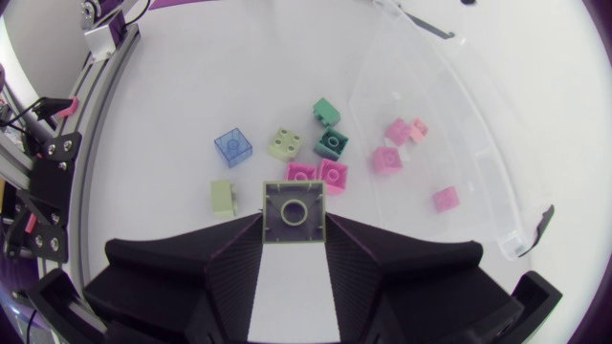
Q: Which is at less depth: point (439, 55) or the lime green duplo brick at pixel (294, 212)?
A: lime green duplo brick at pixel (294, 212)
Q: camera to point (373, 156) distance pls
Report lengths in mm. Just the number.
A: 273
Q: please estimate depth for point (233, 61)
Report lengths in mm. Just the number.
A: 320
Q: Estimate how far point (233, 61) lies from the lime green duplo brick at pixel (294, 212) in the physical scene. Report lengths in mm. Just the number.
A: 308
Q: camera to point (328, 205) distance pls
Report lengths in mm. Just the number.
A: 243
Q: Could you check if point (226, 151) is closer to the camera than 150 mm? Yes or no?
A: No
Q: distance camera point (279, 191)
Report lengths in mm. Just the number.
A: 98
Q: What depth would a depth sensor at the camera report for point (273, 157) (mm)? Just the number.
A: 256
